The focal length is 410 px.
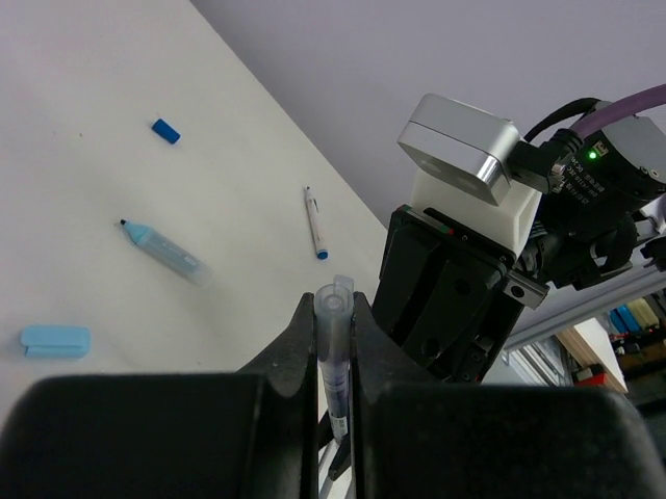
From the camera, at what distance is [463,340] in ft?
0.659

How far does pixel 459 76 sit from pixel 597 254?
53.1 cm

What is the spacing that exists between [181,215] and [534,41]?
23.58 inches

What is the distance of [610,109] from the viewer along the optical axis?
149 millimetres

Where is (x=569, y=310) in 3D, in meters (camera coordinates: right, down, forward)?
(0.459, 0.117, 0.805)

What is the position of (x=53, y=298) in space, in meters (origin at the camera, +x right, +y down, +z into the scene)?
(-0.229, 0.038, 0.324)

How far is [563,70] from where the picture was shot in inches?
25.39

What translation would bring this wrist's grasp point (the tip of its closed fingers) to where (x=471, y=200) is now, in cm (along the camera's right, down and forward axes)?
(6.2, -4.2, 3.4)

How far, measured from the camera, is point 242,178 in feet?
1.891

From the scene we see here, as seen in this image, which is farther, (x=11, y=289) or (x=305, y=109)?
(x=305, y=109)

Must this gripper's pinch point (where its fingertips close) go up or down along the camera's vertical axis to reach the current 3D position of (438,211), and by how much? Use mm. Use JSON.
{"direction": "up", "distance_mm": 38}

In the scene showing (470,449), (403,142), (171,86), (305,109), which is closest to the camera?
(470,449)

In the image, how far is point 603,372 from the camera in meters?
1.052

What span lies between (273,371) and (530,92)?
0.740 meters

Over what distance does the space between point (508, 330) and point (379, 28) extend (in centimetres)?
66.6

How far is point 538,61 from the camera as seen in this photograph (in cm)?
65.1

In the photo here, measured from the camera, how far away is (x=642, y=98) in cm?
14.6

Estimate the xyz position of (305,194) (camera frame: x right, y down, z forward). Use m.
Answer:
(-0.055, -0.092, 0.665)

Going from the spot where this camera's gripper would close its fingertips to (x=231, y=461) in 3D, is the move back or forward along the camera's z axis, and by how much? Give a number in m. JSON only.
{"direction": "back", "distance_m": 0.111}

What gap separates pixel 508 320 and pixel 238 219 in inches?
15.56

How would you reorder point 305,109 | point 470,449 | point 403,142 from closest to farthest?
point 470,449 < point 403,142 < point 305,109

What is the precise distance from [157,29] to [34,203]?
15.93 inches

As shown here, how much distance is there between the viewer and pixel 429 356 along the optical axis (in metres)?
0.190

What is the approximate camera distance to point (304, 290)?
1.774 ft

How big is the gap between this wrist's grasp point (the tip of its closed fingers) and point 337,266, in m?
0.472

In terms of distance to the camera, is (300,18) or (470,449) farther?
(300,18)

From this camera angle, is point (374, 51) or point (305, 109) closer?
point (374, 51)
